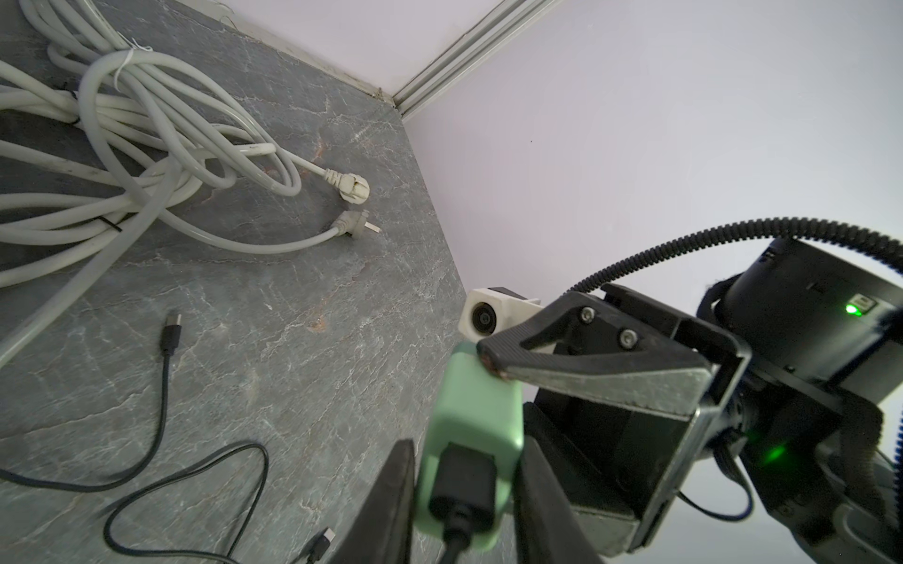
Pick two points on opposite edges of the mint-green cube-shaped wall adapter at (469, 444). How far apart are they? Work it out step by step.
Real size ~ 2.4 cm
Opposite edges: (426, 434), (519, 457)
Size in the image = sqrt((519 - 426)**2 + (457 - 434)**2) = 96 px
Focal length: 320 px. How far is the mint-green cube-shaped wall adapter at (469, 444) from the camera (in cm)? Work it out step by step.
Depth = focal length * real size / size in the image = 320 * 2.4 / 96 = 8.0 cm
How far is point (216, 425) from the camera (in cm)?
21.2
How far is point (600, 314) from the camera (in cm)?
13.0
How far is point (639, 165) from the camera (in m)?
0.495
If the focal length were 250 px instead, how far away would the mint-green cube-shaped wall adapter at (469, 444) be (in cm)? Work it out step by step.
Depth = focal length * real size / size in the image = 250 * 2.4 / 96 = 6.2 cm
